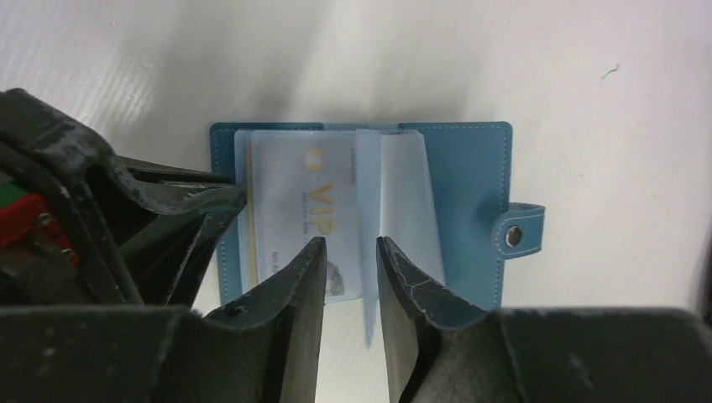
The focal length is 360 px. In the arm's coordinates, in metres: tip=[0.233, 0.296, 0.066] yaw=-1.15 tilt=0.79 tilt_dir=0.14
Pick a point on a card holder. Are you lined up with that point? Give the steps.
Card holder: pixel (470, 185)
Going straight down, the gripper lands at: (330, 225)
Error right in the image ≈ 0.062 m
Error up in the image ≈ 0.021 m
Image right, in the arm's axes = (cos(yaw), sin(yaw)) = (cos(-1.15), sin(-1.15)) = (0.408, -0.913)
Image up, in the arm's axes = (-sin(yaw), cos(yaw)) = (0.913, 0.408)
Move = error right × image right + error up × image up = 0.062 × (0.408, -0.913) + 0.021 × (0.913, 0.408) = (0.044, -0.048) m
Goal = tip + move = (0.233, 0.296) + (0.044, -0.048) = (0.277, 0.248) m
Distance to move = √(0.044² + (-0.048)²) = 0.065 m
Lined up (within 0.02 m)? 0.065 ≥ 0.02, so no
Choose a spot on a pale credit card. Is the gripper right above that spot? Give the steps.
Pale credit card: pixel (311, 201)
Going straight down, the gripper lands at: (330, 225)
Error right in the image ≈ -0.011 m
Error up in the image ≈ 0.013 m
Image right, in the arm's axes = (cos(yaw), sin(yaw)) = (cos(-1.15), sin(-1.15)) = (0.408, -0.913)
Image up, in the arm's axes = (-sin(yaw), cos(yaw)) = (0.913, 0.408)
Move = error right × image right + error up × image up = -0.011 × (0.408, -0.913) + 0.013 × (0.913, 0.408) = (0.007, 0.015) m
Goal = tip + move = (0.233, 0.296) + (0.007, 0.015) = (0.240, 0.311) m
Distance to move = √(0.007² + 0.015²) = 0.017 m
Lined up (within 0.02 m)? 0.017 < 0.02, so yes
